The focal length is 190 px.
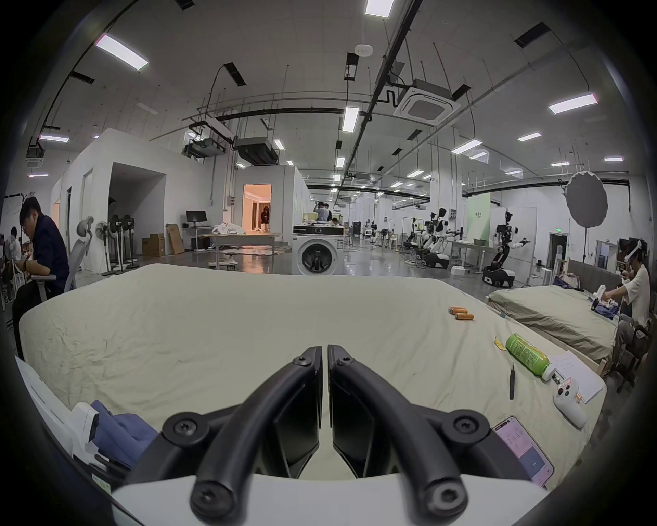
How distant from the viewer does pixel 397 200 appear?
770.8 centimetres

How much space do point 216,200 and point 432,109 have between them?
6.871 metres

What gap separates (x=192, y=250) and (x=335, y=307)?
20.711 feet

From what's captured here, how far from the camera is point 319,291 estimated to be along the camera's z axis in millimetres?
829

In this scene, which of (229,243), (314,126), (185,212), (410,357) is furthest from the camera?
(314,126)

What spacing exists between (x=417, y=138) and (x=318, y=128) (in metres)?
4.389

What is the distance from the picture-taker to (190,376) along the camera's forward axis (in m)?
0.273

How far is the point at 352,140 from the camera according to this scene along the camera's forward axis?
7516mm

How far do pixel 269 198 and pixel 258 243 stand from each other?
5770mm

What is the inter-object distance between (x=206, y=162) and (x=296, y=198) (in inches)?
148.93

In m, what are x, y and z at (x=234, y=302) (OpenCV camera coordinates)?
(-0.342, 0.143, 0.648)

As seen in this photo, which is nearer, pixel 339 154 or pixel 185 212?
pixel 185 212

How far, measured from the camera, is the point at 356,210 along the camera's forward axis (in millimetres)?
8019

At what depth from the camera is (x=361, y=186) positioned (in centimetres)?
793.6

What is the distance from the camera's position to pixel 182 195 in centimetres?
469.8

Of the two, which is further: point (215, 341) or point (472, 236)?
point (472, 236)

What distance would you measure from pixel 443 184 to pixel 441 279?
4.552 m

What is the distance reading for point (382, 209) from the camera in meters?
7.758

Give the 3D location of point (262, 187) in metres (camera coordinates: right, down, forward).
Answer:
(-2.617, -2.997, 7.011)

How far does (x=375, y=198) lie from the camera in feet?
25.393

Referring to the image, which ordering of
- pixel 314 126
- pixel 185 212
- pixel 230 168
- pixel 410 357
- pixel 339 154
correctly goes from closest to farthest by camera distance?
1. pixel 410 357
2. pixel 185 212
3. pixel 230 168
4. pixel 314 126
5. pixel 339 154

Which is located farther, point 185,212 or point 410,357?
point 185,212

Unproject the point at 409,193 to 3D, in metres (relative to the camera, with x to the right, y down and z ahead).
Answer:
(3.525, -3.071, 7.691)
